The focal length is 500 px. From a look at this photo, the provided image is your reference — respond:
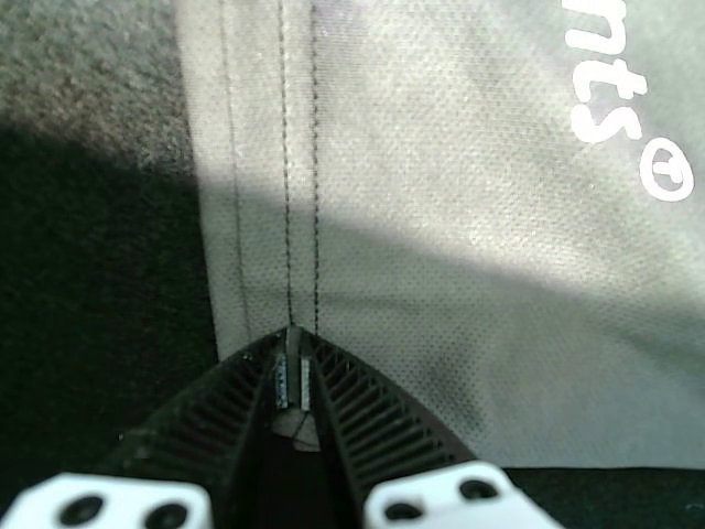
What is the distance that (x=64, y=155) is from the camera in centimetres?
12.0

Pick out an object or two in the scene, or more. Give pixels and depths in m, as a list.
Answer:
- shirt [463, 220]: 0.127 m

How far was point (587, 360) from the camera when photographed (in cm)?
13.7

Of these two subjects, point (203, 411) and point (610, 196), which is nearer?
point (203, 411)

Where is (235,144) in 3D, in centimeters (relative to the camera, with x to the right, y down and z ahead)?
(-2.5, -2.7, 11.9)

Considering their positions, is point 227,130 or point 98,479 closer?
point 98,479

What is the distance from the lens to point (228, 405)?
0.316ft

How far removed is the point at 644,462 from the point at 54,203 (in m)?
0.174

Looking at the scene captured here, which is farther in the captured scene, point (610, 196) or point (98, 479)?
point (610, 196)

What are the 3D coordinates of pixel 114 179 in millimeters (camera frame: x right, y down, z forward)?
(-54, -19, 121)

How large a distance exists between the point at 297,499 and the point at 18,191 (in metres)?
0.109

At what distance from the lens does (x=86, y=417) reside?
0.447 ft

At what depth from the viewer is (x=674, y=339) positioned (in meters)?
0.136

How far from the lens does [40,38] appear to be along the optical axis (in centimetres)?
11.3

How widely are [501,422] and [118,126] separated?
4.88 inches

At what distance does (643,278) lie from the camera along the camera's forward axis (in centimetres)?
13.2

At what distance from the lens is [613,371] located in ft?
0.453
